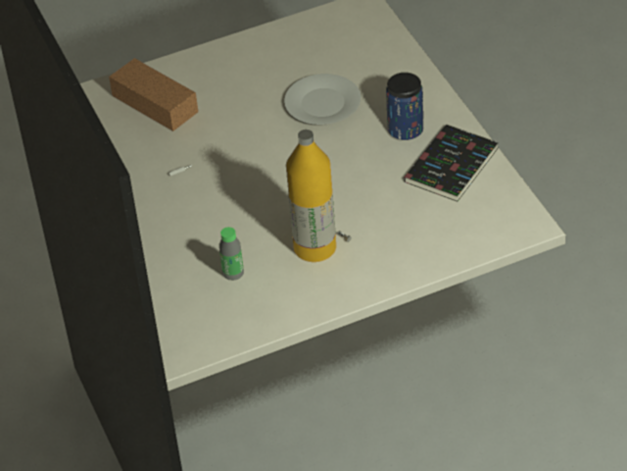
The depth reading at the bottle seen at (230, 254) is 12.3 ft.
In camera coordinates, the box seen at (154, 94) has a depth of 13.6 ft.
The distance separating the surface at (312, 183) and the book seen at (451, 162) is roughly 1.4 ft.
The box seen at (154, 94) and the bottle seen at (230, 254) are 1.8 ft apart.
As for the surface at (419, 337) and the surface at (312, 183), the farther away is the surface at (419, 337).
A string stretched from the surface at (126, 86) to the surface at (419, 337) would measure 3.8 ft.
